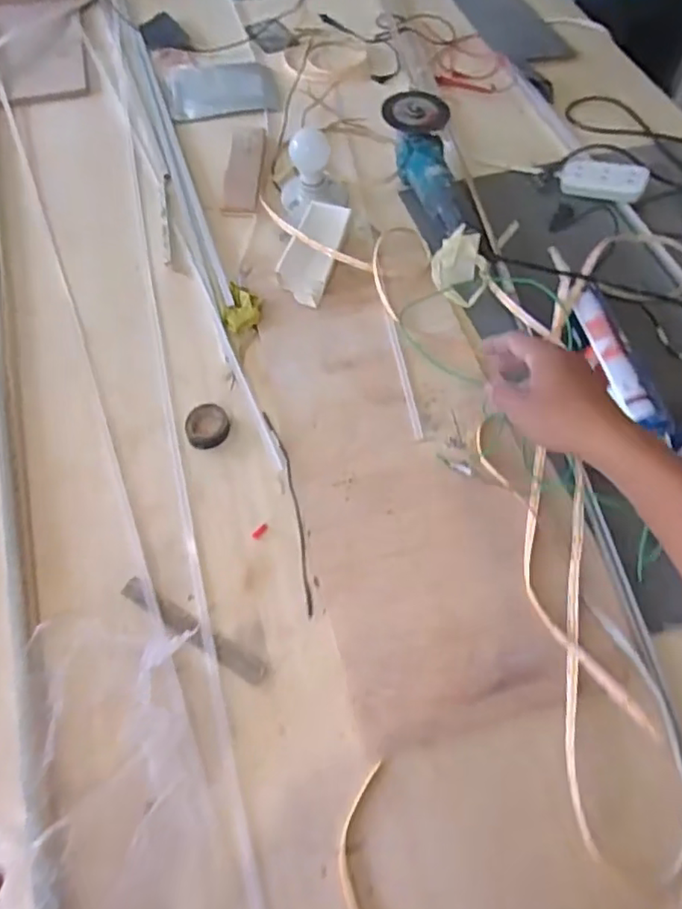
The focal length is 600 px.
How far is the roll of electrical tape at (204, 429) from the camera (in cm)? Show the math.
Opposite edges: (207, 403), (207, 450)
Physical span ≈ 5.5 cm
Span in the image = 450 - 403 = 47 px
Depth = focal length * physical span / span in the image = 600 * 5.5 / 47 = 70.2 cm
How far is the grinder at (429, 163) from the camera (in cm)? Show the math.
Opposite edges: (410, 91), (448, 237)
Physical span ≈ 22.1 cm
Span in the image = sqrt((448 - 410)^2 + (237 - 91)^2) = 151 px
Depth = focal length * physical span / span in the image = 600 * 22.1 / 151 = 87.8 cm
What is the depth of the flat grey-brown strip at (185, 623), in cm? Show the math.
Opposite edges: (124, 585), (265, 678)
Physical span ≈ 16.6 cm
Span in the image = sqrt((265 - 124)^2 + (678 - 585)^2) = 169 px
Depth = focal length * physical span / span in the image = 600 * 16.6 / 169 = 58.9 cm
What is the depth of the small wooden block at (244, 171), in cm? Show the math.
Opposite edges: (249, 128), (237, 215)
Physical span ≈ 13.7 cm
Span in the image = sqrt((249 - 237)^2 + (215 - 128)^2) = 88 px
Depth = focal length * physical span / span in the image = 600 * 13.7 / 88 = 93.4 cm
